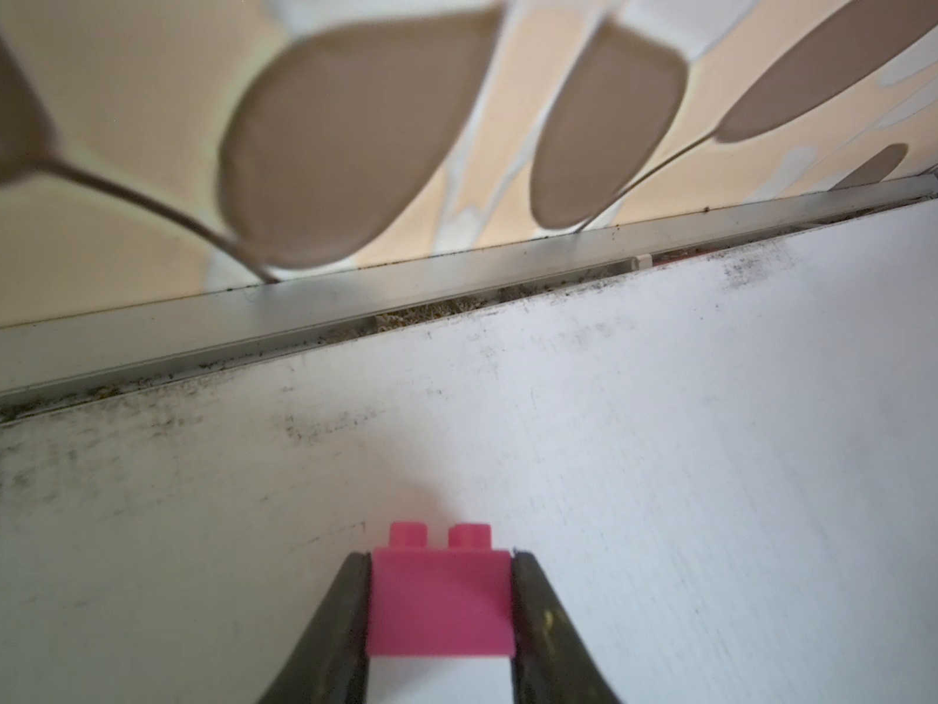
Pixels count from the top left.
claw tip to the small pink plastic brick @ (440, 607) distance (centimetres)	1.2
